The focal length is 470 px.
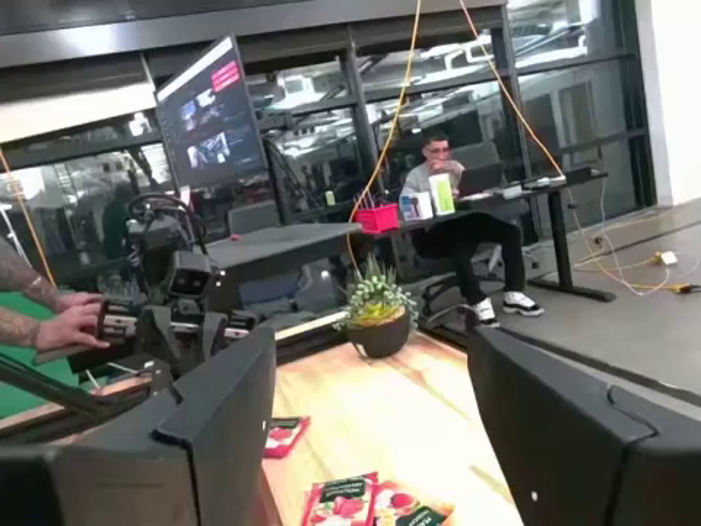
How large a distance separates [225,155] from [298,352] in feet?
2.14

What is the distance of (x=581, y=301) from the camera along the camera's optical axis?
3.14m

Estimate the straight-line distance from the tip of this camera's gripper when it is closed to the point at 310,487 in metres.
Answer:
0.39

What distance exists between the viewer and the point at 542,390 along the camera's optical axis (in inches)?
3.00

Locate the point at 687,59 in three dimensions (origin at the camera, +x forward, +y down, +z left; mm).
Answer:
(4643, -1975, -3258)

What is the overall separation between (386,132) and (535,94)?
1.62m

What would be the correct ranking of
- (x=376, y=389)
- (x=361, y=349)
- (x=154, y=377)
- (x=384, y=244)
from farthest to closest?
1. (x=384, y=244)
2. (x=154, y=377)
3. (x=361, y=349)
4. (x=376, y=389)

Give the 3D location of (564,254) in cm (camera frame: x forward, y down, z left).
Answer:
(331.1, -5.6, -147.8)

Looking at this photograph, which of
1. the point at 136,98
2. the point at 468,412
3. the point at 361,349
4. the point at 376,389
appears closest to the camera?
the point at 468,412

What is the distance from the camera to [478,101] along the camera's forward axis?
4287 mm

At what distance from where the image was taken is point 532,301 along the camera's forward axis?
125.25 inches

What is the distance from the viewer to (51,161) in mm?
3380

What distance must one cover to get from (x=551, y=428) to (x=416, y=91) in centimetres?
438.7

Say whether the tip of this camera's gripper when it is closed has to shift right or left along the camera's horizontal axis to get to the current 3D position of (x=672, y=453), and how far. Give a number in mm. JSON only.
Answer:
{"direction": "right", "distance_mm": 29}

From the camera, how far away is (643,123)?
488.8cm

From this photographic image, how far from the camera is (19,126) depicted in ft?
10.73

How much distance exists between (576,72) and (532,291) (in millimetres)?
2496

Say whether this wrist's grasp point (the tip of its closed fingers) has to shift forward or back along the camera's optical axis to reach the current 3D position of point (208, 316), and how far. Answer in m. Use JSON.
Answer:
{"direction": "forward", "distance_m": 0.451}

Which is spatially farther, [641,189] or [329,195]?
[641,189]

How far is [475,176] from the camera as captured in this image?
293.4 cm

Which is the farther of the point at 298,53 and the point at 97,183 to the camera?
the point at 298,53

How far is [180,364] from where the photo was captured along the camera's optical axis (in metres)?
0.54

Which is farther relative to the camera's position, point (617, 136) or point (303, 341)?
point (617, 136)

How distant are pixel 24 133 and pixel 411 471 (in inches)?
152.63

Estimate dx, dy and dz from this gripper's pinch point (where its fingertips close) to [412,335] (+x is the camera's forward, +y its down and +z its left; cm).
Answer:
(65.5, 9.7, -9.2)

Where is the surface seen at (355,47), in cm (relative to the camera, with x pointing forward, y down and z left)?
(384.5, -175.4, -4.0)

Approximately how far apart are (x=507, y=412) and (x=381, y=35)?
427.0 cm
